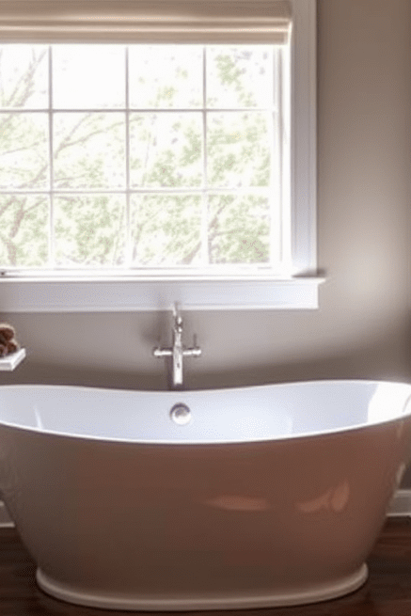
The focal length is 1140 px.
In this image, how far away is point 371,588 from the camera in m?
3.80

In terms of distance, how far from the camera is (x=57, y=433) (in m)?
3.43

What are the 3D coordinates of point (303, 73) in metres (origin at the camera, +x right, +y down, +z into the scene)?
(0.38, -0.91, 4.41)

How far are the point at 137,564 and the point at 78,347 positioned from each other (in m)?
1.14

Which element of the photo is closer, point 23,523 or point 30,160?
point 23,523

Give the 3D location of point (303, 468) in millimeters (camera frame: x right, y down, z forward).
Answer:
(285, 469, 3415)

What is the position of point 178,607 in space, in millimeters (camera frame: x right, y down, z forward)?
(-86, 910, 3555)

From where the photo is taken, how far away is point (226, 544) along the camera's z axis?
137 inches

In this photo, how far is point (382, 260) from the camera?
4.53 metres

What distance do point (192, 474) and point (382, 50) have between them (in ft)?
6.53

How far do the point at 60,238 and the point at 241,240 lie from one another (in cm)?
72

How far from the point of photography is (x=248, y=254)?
456 cm

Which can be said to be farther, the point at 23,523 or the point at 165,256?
the point at 165,256

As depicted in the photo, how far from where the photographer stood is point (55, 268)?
4466 mm

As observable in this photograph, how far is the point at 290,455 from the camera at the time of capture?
338 cm

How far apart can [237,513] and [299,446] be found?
28cm

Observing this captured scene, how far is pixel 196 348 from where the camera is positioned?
440 cm

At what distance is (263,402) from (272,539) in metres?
0.90

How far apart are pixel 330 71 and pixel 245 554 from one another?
1937 mm

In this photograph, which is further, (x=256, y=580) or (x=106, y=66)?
(x=106, y=66)

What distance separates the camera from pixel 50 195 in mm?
4450
